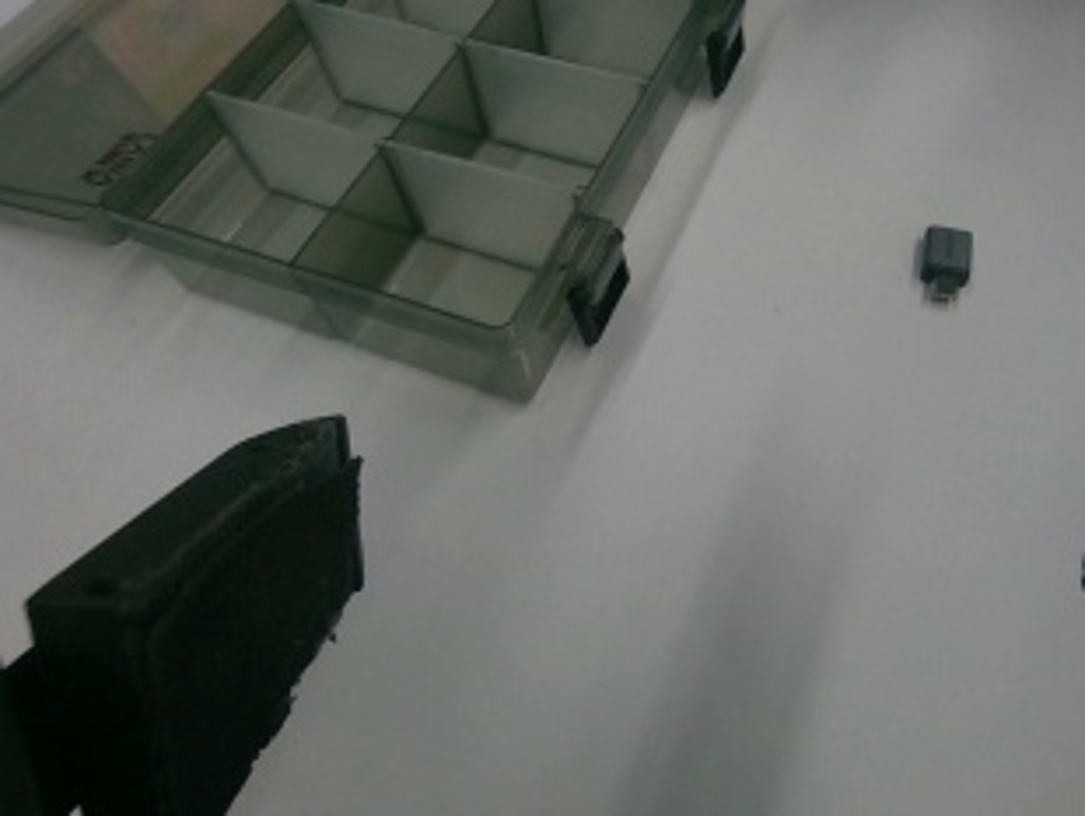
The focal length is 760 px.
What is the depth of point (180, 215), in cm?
23.7
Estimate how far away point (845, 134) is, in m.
0.277
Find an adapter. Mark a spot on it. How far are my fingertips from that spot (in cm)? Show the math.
Where the fingertips would meet: pixel (719, 446), depth ≈ 11.4 cm
Adapter: pixel (946, 260), depth ≈ 23.8 cm
Forward = object depth - fingertip depth = 23.8 - 11.4 = 12.4 cm
Right of the fingertips ≈ 8.2 cm
Down from the fingertips ≈ -5.0 cm
Total distance = √(forward² + right² + down²) = √(12.4² + 8.2² + (-5.0)²) = 15.7 cm
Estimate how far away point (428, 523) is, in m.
0.210
